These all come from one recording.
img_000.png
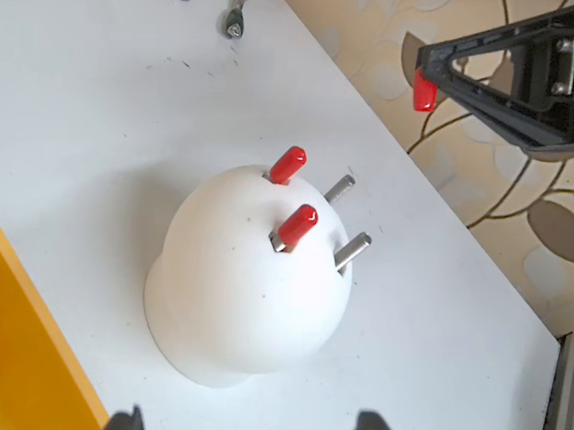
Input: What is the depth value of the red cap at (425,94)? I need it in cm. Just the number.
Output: 28.2
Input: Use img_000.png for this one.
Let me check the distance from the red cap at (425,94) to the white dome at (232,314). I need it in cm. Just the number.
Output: 15.7
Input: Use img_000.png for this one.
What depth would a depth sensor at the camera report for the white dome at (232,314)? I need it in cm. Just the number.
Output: 25.9
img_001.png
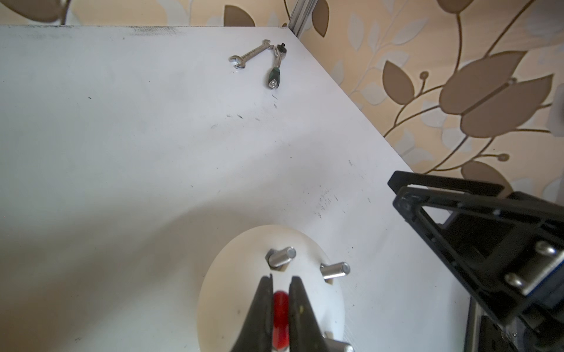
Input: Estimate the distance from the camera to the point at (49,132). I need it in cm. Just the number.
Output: 20.9
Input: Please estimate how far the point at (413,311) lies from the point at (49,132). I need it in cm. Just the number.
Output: 51.3
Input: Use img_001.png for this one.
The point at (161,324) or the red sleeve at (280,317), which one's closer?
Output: red sleeve at (280,317)
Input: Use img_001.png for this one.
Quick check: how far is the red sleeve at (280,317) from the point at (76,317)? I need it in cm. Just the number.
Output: 19.0
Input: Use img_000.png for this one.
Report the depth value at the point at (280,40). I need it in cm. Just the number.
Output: 67.2
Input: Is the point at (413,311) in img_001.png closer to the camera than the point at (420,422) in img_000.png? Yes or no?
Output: yes
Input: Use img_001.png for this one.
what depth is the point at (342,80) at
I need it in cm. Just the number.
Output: 58.2
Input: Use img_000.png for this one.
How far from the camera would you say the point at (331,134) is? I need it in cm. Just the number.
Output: 61.1
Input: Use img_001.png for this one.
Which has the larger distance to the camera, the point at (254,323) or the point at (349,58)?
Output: point at (349,58)
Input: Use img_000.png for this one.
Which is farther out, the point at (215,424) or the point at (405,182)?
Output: point at (405,182)
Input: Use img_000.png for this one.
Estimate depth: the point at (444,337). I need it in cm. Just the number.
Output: 52.3
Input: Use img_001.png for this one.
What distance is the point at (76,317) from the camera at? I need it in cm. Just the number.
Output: 15.9
